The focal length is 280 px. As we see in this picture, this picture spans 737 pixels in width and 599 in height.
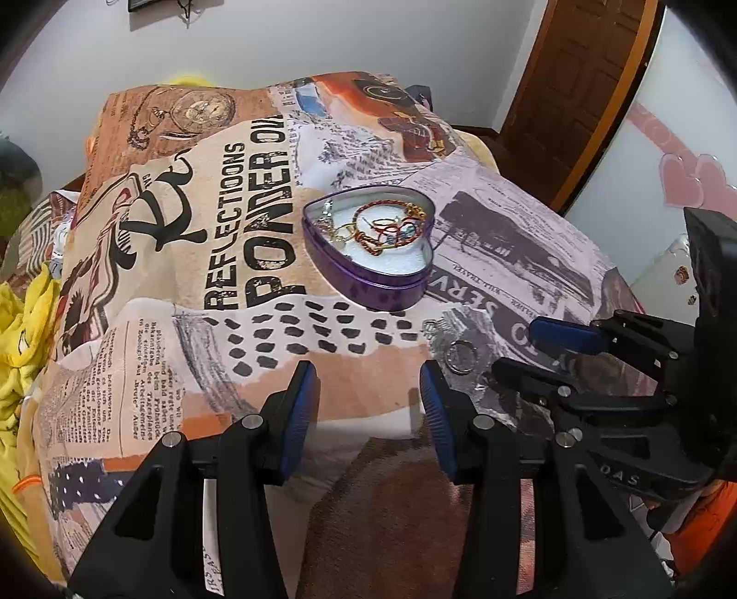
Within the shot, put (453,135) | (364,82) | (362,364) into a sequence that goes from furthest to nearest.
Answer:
(364,82)
(453,135)
(362,364)

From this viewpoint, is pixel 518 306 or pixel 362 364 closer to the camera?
pixel 362 364

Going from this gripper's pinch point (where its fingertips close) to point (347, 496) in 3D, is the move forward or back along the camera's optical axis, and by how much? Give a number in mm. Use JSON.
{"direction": "back", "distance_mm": 33}

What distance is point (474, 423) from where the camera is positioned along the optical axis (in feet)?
0.245

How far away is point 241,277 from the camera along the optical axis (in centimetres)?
18.0

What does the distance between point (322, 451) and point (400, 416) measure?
0.165ft

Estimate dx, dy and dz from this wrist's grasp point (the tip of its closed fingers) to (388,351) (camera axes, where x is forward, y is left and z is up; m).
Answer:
(0.038, -0.012, 0.002)

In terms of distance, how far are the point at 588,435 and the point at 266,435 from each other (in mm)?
122

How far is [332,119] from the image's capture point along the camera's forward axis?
44.8 centimetres

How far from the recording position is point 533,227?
0.850 feet

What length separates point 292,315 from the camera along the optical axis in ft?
0.530

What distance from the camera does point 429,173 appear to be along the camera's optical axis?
11.50 inches

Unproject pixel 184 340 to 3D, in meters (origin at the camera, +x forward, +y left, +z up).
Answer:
(0.127, 0.099, -0.023)

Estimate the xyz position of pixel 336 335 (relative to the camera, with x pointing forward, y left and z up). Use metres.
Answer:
(0.169, 0.020, -0.023)

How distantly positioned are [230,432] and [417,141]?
41.4 cm

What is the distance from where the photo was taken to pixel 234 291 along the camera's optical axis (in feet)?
0.569

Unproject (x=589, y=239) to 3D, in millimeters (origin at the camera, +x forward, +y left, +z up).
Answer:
(280, -285, 74)

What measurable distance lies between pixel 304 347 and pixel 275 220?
4.37 inches

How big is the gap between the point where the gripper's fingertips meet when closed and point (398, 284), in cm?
5.9

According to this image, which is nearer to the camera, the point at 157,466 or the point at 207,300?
the point at 157,466

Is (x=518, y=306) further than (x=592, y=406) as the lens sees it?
Yes

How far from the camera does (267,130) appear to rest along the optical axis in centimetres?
27.5

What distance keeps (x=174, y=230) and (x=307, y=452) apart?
19.5 cm

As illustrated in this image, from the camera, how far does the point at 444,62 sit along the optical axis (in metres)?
1.197

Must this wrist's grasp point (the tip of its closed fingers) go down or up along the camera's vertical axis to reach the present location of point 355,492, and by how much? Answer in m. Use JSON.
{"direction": "down", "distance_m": 0.049}

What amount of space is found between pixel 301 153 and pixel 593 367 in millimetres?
334

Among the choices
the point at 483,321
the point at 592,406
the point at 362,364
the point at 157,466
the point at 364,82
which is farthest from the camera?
the point at 364,82
